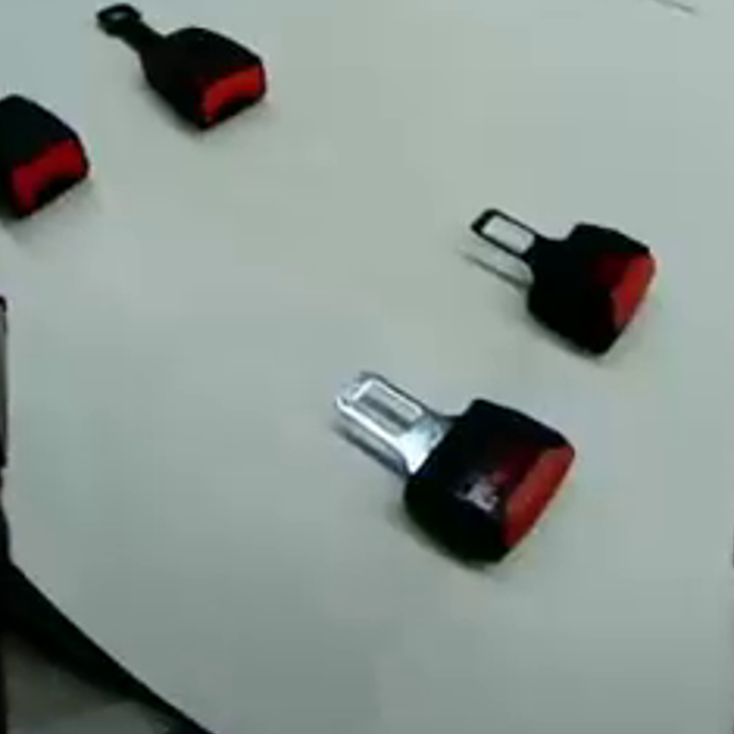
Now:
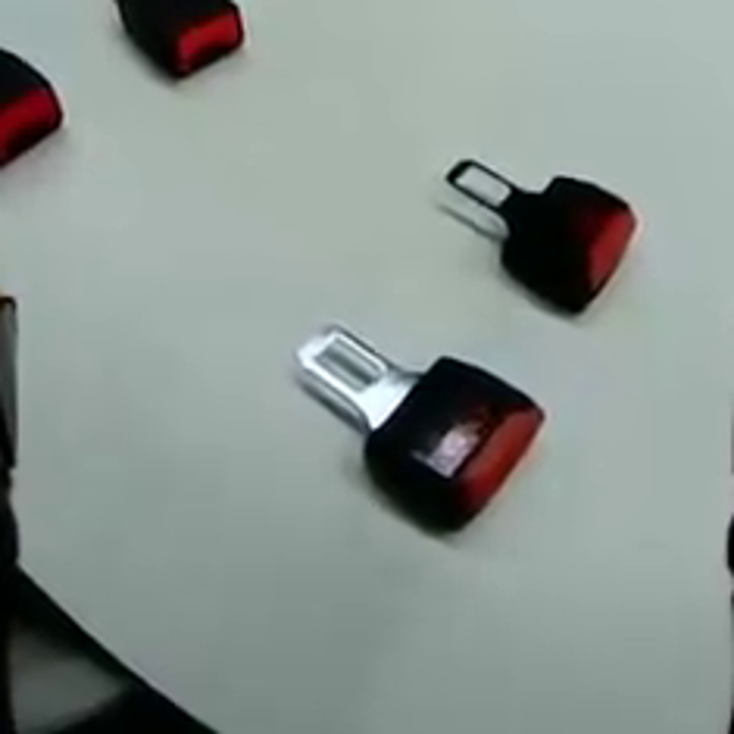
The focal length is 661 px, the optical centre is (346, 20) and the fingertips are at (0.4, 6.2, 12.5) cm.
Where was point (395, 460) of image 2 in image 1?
[435, 499]
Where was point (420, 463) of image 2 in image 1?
[462, 500]
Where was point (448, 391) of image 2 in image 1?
[484, 432]
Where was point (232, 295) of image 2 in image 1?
[266, 343]
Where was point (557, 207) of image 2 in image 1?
[580, 253]
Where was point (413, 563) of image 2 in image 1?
[448, 597]
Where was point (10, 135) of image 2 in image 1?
[37, 185]
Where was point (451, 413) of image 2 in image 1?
[488, 453]
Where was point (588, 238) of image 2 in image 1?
[610, 283]
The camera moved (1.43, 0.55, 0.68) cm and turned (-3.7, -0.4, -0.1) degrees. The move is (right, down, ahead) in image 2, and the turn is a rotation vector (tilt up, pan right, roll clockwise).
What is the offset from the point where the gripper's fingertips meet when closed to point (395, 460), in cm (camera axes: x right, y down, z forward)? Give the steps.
Same point in image 1: (435, 499)
Lens distortion: too large to triangulate
Depth by eye ≈ 17.8 cm
Right of the camera ≈ 1.6 cm
Down from the camera ≈ 14.2 cm
Offset = (right, down, depth) - fingertips = (1.6, 14.2, 17.8) - (0.4, 6.2, 12.5) = (1.2, 8.0, 5.3) cm
Would closing now pinch that exact spot? no
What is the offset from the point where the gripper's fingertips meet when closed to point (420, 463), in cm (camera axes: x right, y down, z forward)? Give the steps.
Same point in image 1: (462, 500)
Lens distortion: too large to triangulate
Depth by eye ≈ 17.4 cm
Right of the camera ≈ 2.3 cm
Down from the camera ≈ 14.0 cm
Offset = (right, down, depth) - fingertips = (2.3, 14.0, 17.4) - (0.4, 6.2, 12.5) = (1.9, 7.8, 4.9) cm
Would closing now pinch that exact spot? no
